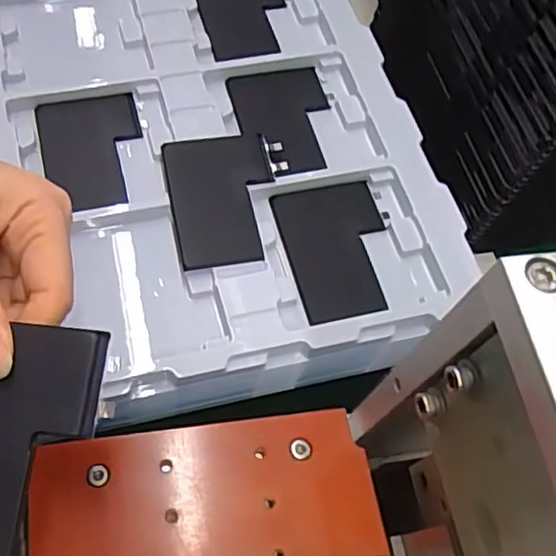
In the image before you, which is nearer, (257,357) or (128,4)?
(257,357)

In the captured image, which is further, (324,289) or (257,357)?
(324,289)

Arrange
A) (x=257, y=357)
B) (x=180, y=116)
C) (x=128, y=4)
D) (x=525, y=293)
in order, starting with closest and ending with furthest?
1. (x=525, y=293)
2. (x=257, y=357)
3. (x=180, y=116)
4. (x=128, y=4)

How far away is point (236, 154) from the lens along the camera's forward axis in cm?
41.0

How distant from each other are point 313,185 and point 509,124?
0.395 feet

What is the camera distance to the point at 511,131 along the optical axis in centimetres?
40.6

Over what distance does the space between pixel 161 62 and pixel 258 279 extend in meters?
0.17

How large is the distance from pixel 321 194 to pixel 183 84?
0.12 metres

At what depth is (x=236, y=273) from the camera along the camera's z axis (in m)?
0.36

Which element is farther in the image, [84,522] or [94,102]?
[94,102]

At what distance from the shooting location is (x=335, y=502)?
26.3 centimetres

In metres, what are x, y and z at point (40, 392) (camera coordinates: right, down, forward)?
(-0.079, 0.038, 0.206)

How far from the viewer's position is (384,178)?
0.42 m

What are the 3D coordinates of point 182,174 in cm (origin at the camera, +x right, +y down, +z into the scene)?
(-6.1, -6.5, 40.2)

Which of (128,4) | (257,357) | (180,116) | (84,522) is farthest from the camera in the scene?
(128,4)

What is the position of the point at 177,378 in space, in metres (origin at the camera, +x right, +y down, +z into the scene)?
(-0.053, 0.052, 0.331)

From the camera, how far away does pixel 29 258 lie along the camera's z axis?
0.751 feet

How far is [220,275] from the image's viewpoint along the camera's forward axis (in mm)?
363

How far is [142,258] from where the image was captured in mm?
377

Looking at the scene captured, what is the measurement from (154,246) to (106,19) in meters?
0.19

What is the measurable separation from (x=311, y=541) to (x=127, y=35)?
13.95 inches

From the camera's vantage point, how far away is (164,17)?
454 mm

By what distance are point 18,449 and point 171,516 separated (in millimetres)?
74
